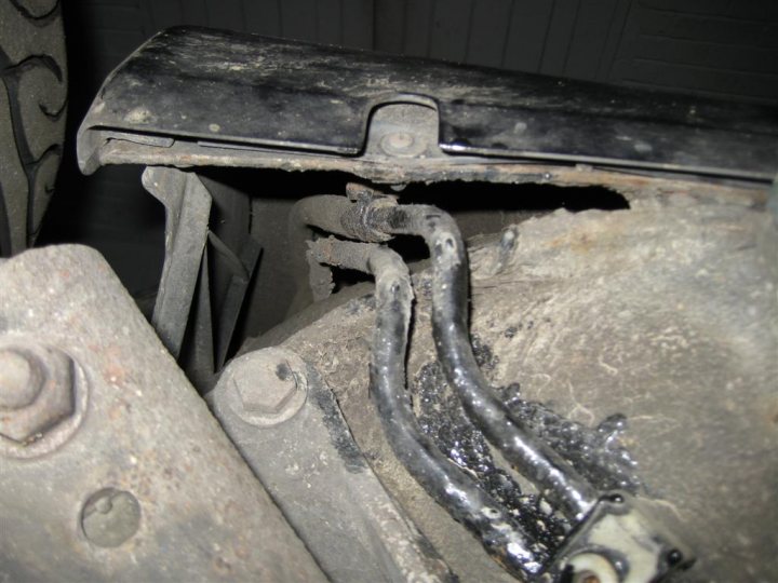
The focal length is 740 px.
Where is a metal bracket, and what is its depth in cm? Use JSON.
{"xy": [177, 247], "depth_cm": 29.4}
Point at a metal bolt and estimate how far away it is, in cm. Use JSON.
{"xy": [267, 385], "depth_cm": 26.2}
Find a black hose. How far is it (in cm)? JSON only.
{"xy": [404, 417], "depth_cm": 24.6}
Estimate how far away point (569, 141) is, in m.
0.25
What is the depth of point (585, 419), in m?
0.25
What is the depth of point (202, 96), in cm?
25.9
